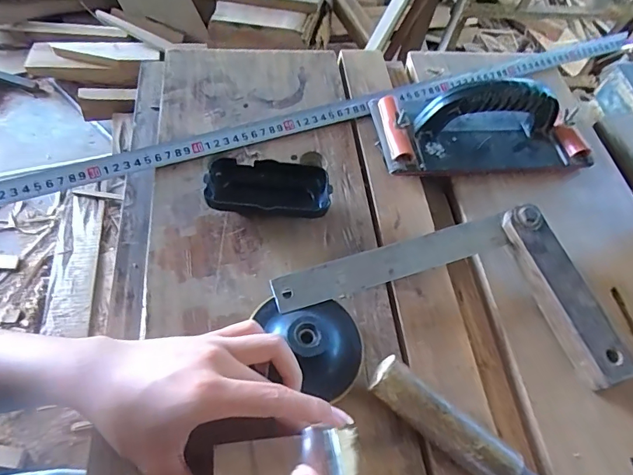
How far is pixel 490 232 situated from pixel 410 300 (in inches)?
3.73

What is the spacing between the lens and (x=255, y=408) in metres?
0.259

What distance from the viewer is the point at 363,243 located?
1.350 ft

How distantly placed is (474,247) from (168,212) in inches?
10.73

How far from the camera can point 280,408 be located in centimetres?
25.9

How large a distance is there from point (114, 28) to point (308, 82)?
66.51 inches

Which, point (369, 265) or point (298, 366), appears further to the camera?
point (369, 265)

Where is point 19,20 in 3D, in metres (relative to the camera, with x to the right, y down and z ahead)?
(-1.366, -1.000, 1.953)

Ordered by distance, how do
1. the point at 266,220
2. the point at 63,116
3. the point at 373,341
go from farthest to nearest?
1. the point at 63,116
2. the point at 266,220
3. the point at 373,341

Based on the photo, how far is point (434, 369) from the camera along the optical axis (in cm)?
35.5

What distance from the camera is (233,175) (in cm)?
41.4

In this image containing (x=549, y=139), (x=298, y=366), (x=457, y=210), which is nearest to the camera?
(x=298, y=366)

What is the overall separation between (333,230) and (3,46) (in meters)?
2.268

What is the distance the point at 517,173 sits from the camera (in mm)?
482

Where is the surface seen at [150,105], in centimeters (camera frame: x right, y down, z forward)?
(-18.9, -15.0, 49.5)

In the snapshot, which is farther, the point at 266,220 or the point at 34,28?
the point at 34,28

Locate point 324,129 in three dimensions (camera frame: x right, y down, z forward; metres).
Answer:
(0.007, -0.116, 0.480)

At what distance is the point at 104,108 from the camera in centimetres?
163.6

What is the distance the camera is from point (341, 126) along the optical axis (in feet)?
1.594

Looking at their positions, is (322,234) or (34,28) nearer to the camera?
(322,234)

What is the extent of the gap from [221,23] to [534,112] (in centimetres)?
153.3

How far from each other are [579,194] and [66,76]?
6.384ft

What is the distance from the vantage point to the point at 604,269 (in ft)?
1.438
